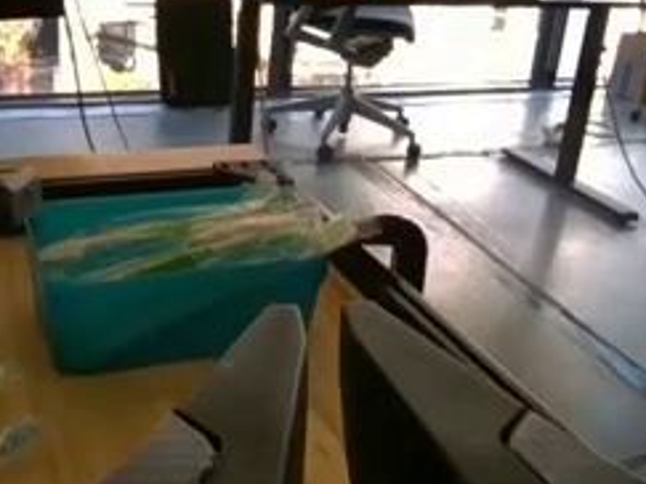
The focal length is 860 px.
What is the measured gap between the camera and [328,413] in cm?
51.5

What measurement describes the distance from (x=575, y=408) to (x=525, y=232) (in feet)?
3.292

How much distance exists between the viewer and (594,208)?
10.654ft

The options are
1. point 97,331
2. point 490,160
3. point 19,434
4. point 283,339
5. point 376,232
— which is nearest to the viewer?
point 283,339

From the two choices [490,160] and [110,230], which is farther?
[490,160]

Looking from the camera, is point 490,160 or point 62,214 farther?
point 490,160

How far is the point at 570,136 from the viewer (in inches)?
131.58

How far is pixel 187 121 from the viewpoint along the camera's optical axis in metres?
3.575

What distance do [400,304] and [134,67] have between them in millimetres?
3262

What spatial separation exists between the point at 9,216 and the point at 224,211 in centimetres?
21.7

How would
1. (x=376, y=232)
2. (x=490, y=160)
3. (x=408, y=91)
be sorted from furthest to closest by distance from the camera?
(x=408, y=91), (x=490, y=160), (x=376, y=232)

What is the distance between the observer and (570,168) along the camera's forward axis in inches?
133.05

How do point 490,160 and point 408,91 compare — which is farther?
point 408,91

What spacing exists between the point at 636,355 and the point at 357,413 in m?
2.388

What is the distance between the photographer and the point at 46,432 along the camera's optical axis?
0.467 meters

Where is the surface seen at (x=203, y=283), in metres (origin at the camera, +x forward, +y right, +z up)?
(0.524, -0.074, -0.025)

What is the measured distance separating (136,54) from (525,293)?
1.999 meters

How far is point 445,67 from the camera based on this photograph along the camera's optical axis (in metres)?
4.190

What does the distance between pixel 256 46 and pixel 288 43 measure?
103.5 cm

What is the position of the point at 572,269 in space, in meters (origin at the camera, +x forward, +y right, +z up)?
(2.763, 0.768, -0.082)

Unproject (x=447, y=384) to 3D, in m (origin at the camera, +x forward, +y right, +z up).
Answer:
(0.083, 0.011, -0.013)

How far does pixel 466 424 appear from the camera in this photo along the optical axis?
7.4 centimetres

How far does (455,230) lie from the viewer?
2951 mm
